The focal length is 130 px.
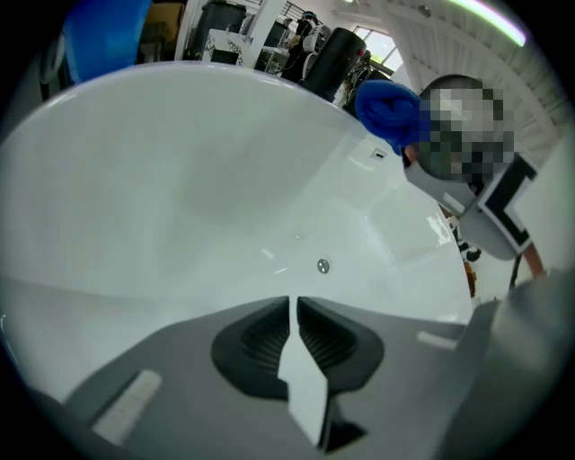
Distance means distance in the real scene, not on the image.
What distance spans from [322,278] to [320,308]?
51.0cm

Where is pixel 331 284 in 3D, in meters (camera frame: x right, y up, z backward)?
(0.176, -0.233, -0.561)

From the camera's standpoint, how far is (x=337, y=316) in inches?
2.74

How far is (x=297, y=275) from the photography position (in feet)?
1.714

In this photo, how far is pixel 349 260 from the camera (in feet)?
2.151

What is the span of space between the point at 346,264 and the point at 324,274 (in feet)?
0.475

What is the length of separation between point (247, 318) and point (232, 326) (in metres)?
0.011

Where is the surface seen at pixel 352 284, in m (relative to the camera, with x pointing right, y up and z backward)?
(0.299, -0.258, -0.603)

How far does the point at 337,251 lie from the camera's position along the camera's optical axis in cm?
64.8

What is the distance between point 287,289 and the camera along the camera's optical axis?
48.5 centimetres

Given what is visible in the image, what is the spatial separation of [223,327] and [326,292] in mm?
557

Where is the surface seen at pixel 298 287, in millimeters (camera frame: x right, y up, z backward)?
(31, -216, -504)

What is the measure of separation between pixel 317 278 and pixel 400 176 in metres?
0.782

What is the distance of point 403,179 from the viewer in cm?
65.7

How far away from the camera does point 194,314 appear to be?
1.082 ft

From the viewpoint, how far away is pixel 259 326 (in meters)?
0.067

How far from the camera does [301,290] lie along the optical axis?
50.1 centimetres
